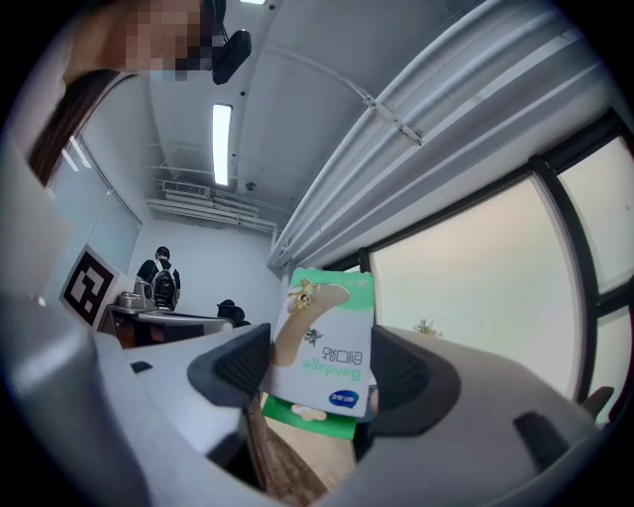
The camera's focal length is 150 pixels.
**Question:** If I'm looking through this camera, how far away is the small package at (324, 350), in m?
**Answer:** 0.087 m, roughly.

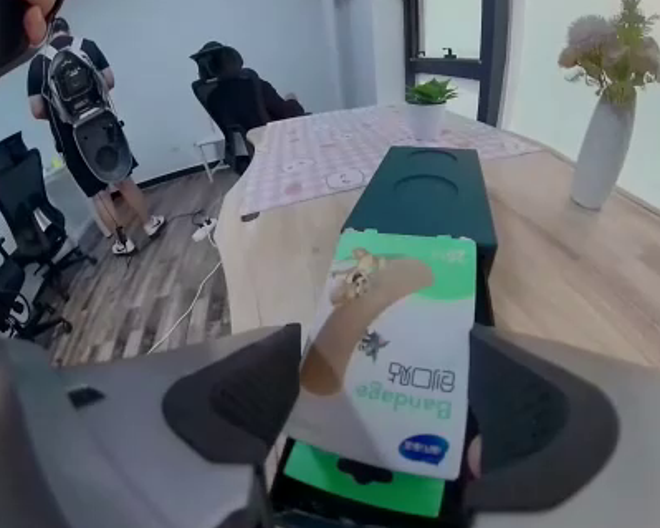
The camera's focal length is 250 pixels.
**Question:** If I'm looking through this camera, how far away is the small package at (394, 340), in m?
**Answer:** 0.100 m, roughly.

